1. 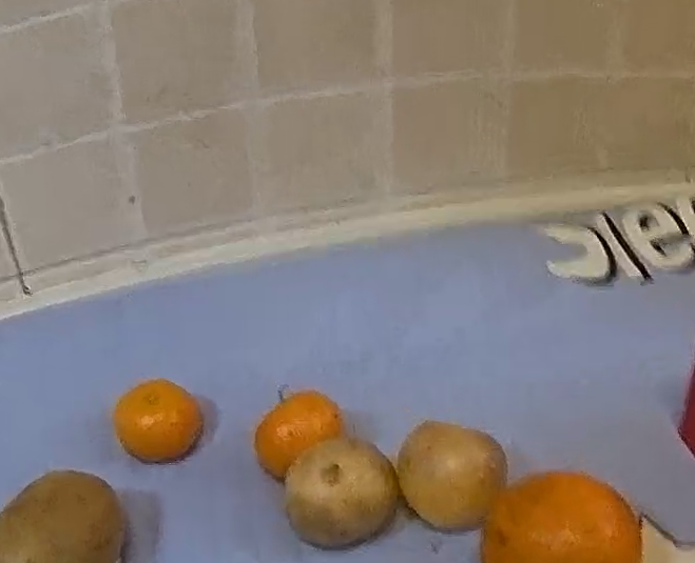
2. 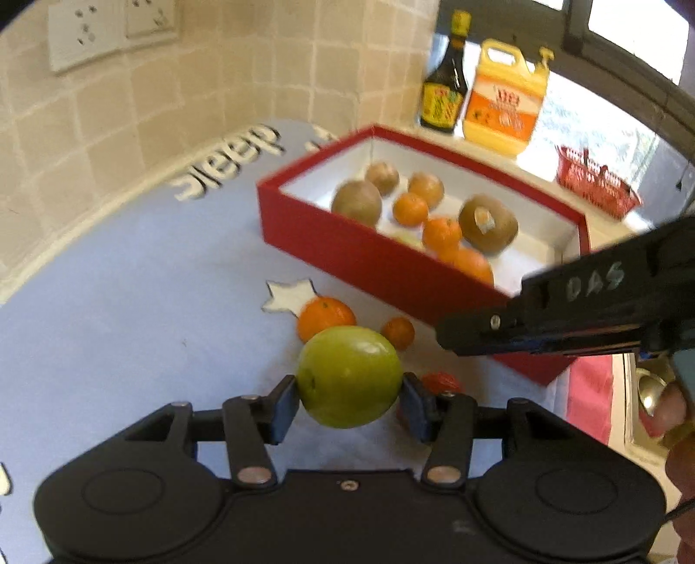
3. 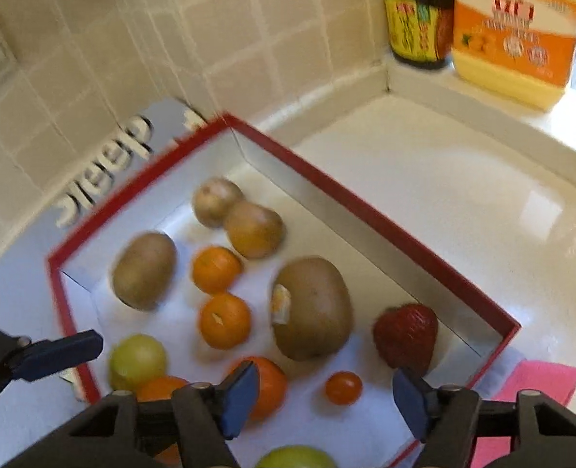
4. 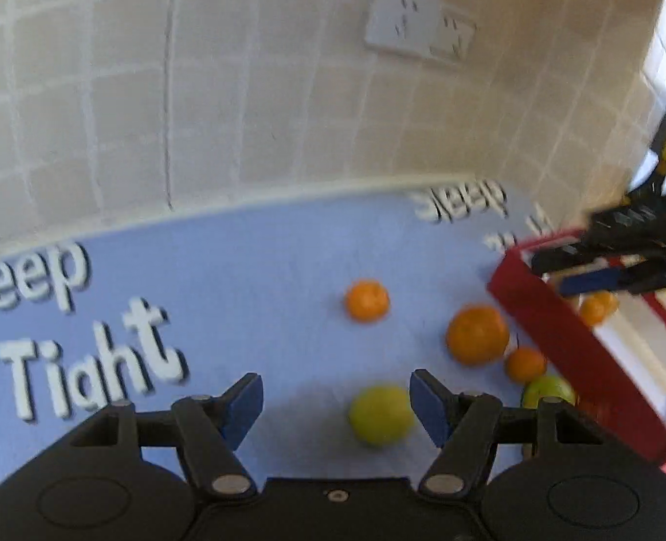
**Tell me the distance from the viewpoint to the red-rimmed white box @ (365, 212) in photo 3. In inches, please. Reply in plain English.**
The camera is 9.0 inches from the red-rimmed white box @ (365, 212) in photo 3.

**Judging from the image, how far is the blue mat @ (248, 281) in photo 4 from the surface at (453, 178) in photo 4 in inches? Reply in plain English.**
I'd say 15.2 inches.

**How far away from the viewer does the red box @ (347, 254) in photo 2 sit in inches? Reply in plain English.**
Its depth is about 10.3 inches.

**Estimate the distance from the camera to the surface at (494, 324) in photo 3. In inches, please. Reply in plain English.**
Roughly 6.7 inches from the viewpoint.

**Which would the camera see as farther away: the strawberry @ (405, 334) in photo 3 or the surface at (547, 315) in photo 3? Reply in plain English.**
the surface at (547, 315) in photo 3

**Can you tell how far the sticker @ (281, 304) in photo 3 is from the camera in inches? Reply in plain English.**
Roughly 8.4 inches from the viewpoint.

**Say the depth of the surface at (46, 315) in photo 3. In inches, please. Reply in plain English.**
About 12.9 inches from the camera.

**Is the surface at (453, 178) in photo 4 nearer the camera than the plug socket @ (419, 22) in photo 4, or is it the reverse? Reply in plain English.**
Pretty sure it's the plug socket @ (419, 22) in photo 4.

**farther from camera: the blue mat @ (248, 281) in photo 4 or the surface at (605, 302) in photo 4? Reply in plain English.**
the surface at (605, 302) in photo 4

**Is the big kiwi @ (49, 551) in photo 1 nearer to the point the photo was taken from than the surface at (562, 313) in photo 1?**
yes

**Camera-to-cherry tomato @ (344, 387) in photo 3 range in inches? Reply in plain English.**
8.0 inches, roughly.

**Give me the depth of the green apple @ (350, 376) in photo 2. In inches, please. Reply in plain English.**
Approximately 5.1 inches.

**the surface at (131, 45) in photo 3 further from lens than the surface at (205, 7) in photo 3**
yes

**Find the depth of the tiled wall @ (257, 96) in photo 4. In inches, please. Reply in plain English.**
13.3 inches from the camera.

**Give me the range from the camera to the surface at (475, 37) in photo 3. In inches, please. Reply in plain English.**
It's roughly 12.5 inches from the lens.

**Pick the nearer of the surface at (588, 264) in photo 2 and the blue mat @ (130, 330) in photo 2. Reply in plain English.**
The surface at (588, 264) in photo 2 sits closer.

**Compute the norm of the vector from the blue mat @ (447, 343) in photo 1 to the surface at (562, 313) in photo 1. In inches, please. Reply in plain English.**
roughly 2.7 inches

